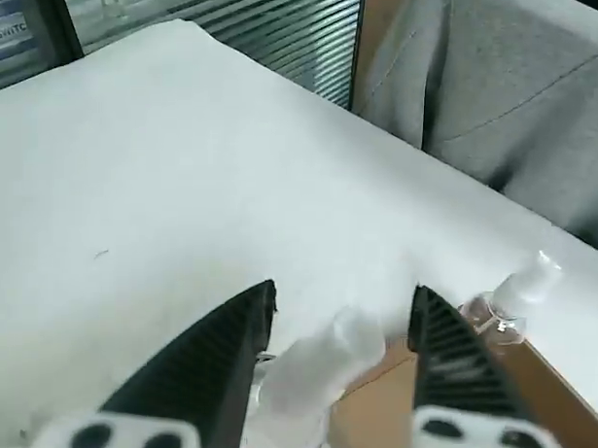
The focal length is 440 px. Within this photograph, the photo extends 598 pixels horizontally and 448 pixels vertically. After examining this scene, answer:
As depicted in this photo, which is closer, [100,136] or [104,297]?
[104,297]

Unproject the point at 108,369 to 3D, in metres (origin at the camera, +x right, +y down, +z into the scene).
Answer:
(-0.150, 0.115, 0.350)

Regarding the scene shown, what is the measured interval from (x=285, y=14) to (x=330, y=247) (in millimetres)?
644

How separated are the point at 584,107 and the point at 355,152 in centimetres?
23.4

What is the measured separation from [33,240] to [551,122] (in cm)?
49.1

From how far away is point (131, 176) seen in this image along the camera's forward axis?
0.483 m

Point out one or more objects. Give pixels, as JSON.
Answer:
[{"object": "blurred frosted bottle", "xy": [317, 367]}]

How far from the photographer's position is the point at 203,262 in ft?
1.366

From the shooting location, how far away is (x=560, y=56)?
35.6cm

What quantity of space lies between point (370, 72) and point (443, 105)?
0.108 m

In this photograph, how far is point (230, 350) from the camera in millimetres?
100

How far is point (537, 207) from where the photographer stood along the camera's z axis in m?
0.452

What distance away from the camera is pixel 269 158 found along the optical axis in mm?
508

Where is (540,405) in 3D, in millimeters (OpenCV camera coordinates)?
(178, 134, 319)

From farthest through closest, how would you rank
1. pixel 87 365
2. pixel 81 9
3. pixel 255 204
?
pixel 81 9
pixel 255 204
pixel 87 365

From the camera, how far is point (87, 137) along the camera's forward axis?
520mm

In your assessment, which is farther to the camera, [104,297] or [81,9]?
[81,9]

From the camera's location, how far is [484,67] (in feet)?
1.363
